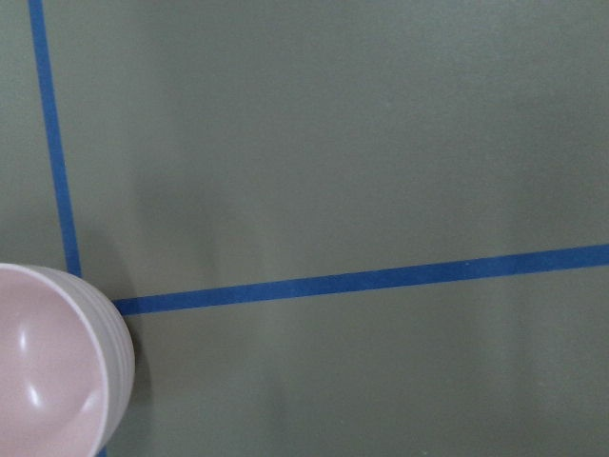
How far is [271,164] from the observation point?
25.0 cm

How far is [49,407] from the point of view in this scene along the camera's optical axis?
0.28m

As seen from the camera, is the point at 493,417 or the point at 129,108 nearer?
the point at 493,417

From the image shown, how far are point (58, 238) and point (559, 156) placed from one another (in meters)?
0.29

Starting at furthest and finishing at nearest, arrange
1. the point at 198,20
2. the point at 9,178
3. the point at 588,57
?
the point at 9,178
the point at 198,20
the point at 588,57

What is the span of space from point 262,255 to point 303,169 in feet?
0.18

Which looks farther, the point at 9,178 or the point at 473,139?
the point at 9,178

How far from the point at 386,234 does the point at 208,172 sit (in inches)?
4.28

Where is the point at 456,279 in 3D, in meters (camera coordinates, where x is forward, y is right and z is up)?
(0.231, 0.080, -0.028)

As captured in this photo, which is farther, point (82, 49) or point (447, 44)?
point (82, 49)

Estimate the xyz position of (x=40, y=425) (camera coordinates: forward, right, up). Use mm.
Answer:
(280, -170, -127)

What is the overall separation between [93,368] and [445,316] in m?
0.22

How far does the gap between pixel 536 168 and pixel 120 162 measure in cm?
23.5

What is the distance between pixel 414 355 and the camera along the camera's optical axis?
236 mm

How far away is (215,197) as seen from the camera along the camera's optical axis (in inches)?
10.12

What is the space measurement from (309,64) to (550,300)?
17.7cm

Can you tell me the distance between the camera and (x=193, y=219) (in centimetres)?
26.0

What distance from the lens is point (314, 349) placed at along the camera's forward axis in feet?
0.81

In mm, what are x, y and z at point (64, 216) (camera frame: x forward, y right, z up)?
(281, -154, 7)

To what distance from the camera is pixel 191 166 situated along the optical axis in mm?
259

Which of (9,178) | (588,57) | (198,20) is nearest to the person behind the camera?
(588,57)

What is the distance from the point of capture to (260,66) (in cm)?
24.9

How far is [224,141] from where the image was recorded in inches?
10.03
